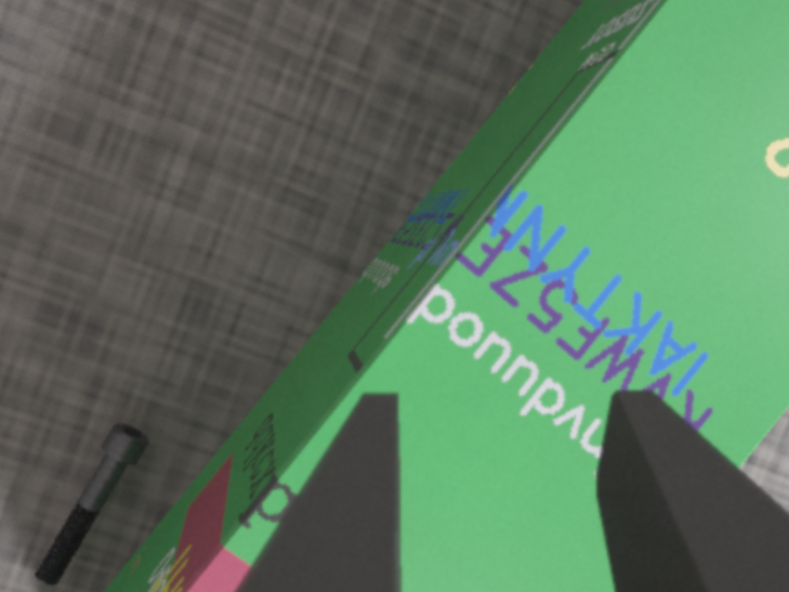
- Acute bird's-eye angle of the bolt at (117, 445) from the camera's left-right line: 59°
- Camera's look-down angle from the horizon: 79°
